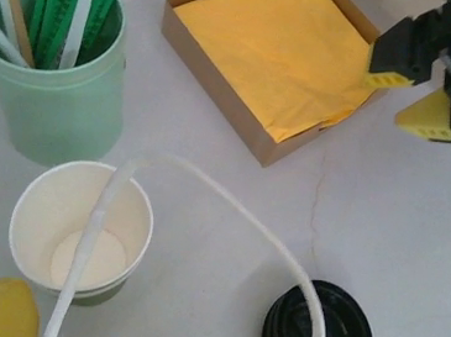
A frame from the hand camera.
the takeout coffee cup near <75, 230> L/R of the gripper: Left.
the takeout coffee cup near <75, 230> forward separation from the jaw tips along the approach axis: 25.5 centimetres.
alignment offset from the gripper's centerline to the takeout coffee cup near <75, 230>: 16.6 centimetres left, 18.6 centimetres down.
